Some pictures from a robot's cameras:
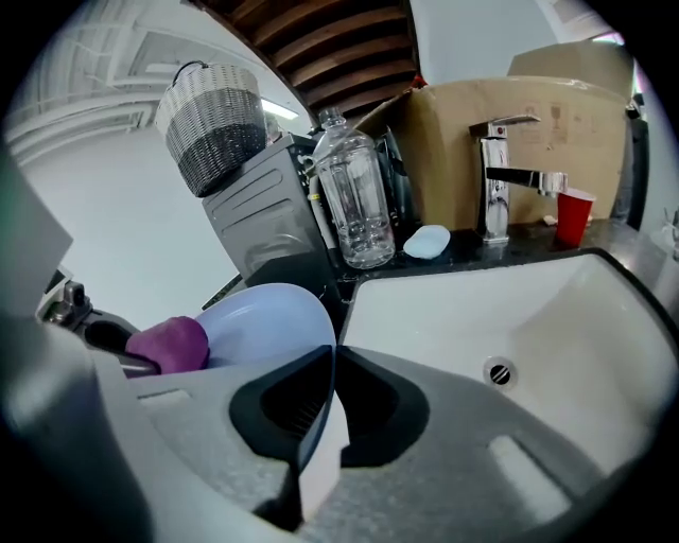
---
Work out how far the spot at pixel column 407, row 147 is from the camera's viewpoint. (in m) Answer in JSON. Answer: {"answer_m": 0.320}
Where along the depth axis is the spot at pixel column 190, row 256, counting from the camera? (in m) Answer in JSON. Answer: {"answer_m": 1.361}
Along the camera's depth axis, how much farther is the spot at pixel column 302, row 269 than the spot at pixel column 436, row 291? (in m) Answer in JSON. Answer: {"answer_m": 0.136}
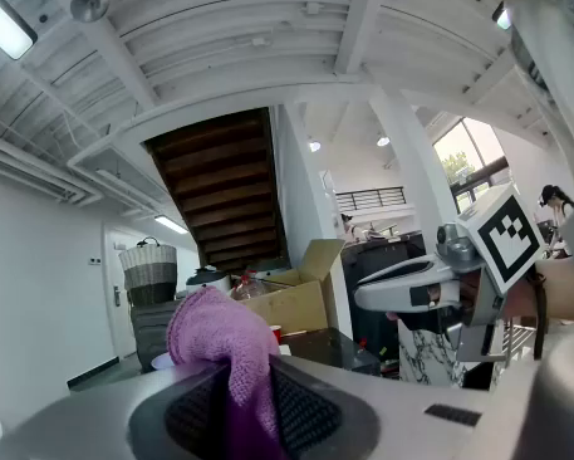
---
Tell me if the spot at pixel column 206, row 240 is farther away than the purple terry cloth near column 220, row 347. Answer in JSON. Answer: {"answer": true}
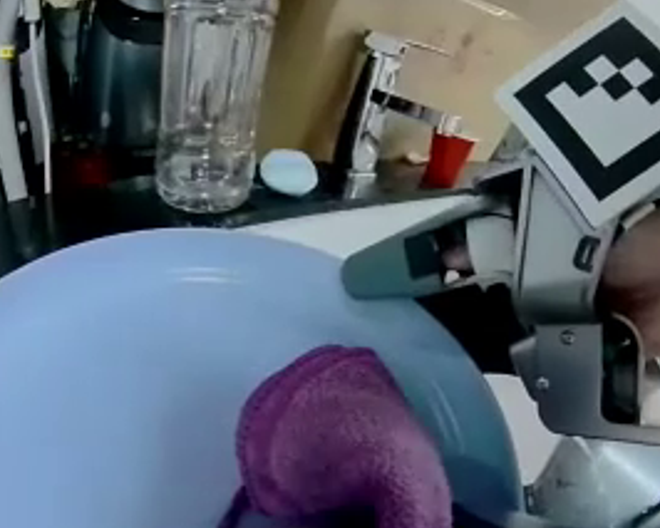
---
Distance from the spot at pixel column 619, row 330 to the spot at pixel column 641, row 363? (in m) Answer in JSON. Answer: {"answer_m": 0.016}
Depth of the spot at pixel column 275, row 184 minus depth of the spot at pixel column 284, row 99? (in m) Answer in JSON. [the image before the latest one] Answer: {"answer_m": 0.769}
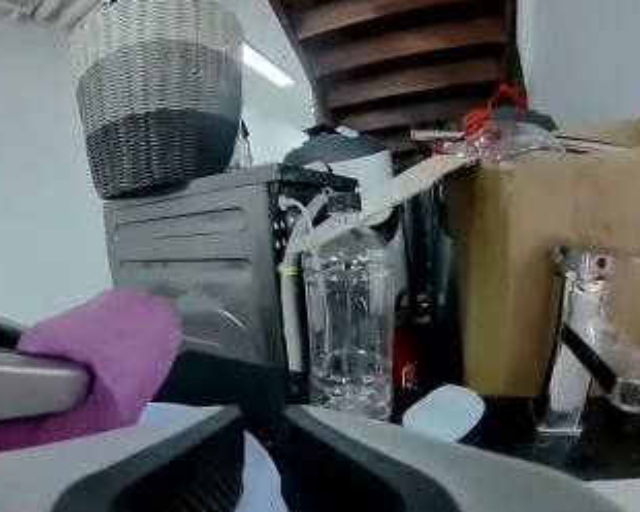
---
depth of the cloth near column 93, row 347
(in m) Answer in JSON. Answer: {"answer_m": 0.137}
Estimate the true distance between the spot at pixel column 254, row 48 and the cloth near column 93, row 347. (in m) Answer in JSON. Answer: {"answer_m": 3.053}
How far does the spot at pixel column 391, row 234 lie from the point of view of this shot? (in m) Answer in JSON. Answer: {"answer_m": 1.348}
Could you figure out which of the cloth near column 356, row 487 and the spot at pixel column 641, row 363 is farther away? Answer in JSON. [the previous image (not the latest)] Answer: {"answer": "spot at pixel column 641, row 363"}
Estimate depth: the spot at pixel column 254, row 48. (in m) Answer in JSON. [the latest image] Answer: {"answer_m": 2.471}
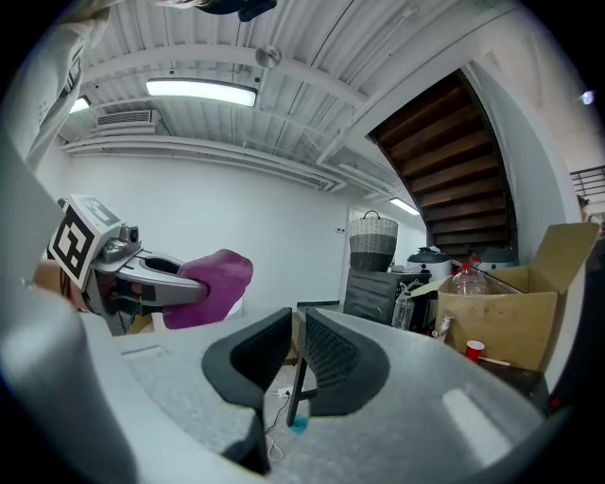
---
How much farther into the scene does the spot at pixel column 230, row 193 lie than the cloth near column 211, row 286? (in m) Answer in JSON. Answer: {"answer_m": 1.933}
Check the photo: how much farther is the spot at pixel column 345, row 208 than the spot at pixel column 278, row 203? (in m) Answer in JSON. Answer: {"answer_m": 0.492}
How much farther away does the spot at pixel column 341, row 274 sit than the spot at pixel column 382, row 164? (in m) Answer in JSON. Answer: {"answer_m": 0.866}
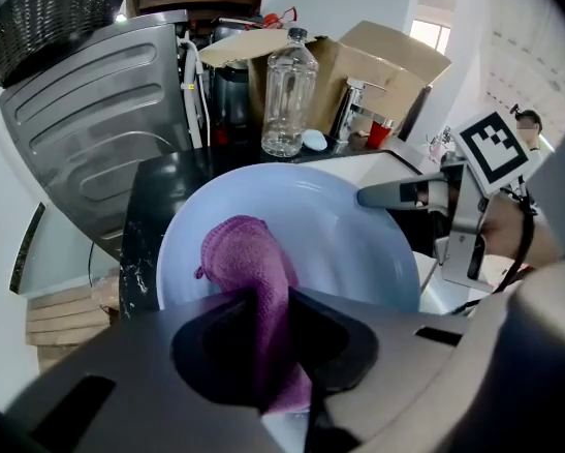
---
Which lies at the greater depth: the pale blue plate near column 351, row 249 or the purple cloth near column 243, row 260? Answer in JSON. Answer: {"answer": "pale blue plate"}
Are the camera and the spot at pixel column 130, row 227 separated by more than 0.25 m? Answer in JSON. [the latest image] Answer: {"answer": false}
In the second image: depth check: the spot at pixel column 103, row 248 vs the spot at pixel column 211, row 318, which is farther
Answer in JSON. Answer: {"answer": "spot at pixel column 103, row 248"}
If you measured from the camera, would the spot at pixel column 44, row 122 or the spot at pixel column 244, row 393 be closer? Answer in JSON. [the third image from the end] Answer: {"answer": "spot at pixel column 244, row 393"}
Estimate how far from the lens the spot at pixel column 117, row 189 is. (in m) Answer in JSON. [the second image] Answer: {"answer_m": 1.789}
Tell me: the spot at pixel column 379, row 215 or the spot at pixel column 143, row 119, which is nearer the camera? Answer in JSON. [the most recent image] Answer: {"answer": "spot at pixel column 379, row 215"}
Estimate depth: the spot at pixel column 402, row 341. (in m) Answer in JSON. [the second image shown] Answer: {"answer_m": 1.036}
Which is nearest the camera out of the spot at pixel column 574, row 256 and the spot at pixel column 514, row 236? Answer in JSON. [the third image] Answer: {"answer": "spot at pixel column 574, row 256"}
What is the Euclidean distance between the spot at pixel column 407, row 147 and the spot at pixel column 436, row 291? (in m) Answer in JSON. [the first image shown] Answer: {"answer_m": 0.354}
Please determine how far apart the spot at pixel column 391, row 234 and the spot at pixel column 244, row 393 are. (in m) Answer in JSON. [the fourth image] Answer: {"answer_m": 1.093}
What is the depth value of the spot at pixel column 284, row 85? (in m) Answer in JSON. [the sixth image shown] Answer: {"answer_m": 0.186}
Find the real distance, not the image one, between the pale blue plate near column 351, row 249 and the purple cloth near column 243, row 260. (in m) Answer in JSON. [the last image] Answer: {"answer_m": 0.155}
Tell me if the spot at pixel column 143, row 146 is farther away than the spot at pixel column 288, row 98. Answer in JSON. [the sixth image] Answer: {"answer": true}
